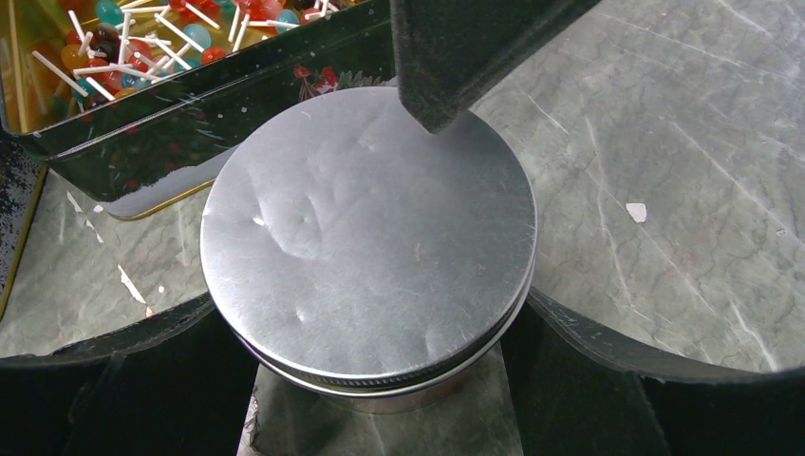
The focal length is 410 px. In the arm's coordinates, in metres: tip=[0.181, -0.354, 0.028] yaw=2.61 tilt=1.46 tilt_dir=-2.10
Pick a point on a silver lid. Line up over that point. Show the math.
Silver lid: at (370, 220)
Going straight down, the gripper lands at: (384, 278)
Gap right in the image ≈ 0.001 m
Gap up in the image ≈ -0.011 m (measured parallel to the ground, though from here the point appears above the landing spot)
Image right, in the arm's axes = (cos(yaw), sin(yaw)) = (cos(2.61), sin(2.61)) = (-0.862, 0.507)
Image up, in the arm's axes = (-sin(yaw), cos(yaw)) = (-0.507, -0.862)
Move = gap right * image right + gap up * image up = 0.001 * (-0.862, 0.507) + (-0.011) * (-0.507, -0.862) = (0.005, 0.010) m
Target = tip + move = (0.181, -0.354) + (0.005, 0.010) = (0.186, -0.344) m
Distance to move = sqrt(0.005^2 + 0.010^2) = 0.011 m
Lined up to begin with (within 0.02 m)? 0.011 < 0.02, so yes
